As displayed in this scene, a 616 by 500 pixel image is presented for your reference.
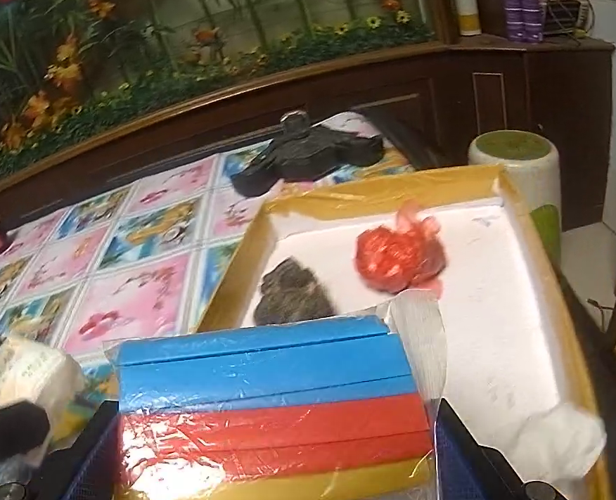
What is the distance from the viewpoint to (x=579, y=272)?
1336 millimetres

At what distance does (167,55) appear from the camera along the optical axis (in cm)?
128.3

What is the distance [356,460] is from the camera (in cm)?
9.2

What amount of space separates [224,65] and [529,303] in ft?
4.193

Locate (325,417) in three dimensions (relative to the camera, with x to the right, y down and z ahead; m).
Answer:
(0.005, 0.040, 0.098)

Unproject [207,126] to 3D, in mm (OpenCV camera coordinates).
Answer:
(-313, -397, 1312)

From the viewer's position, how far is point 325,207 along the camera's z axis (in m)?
0.412

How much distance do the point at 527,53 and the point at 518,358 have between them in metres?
1.262

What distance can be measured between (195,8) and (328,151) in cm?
102.7

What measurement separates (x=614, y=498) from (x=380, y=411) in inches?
6.88

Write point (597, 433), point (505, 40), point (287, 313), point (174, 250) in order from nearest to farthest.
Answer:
point (597, 433) < point (287, 313) < point (174, 250) < point (505, 40)

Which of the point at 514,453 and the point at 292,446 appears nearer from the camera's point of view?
the point at 292,446

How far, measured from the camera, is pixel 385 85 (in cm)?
131.4

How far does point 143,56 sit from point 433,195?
4.118 feet

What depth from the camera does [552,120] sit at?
126.3 cm

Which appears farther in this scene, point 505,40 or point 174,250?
point 505,40

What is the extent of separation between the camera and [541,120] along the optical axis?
1263mm

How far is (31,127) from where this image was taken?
128.0 centimetres

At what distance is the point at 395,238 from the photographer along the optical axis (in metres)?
0.318

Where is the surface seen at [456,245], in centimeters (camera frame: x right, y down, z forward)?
(12.3, -0.5, 34.4)

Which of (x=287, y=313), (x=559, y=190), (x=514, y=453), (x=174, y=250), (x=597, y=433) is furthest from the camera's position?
(x=559, y=190)

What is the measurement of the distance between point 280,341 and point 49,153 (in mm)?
1549

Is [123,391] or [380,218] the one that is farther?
[380,218]
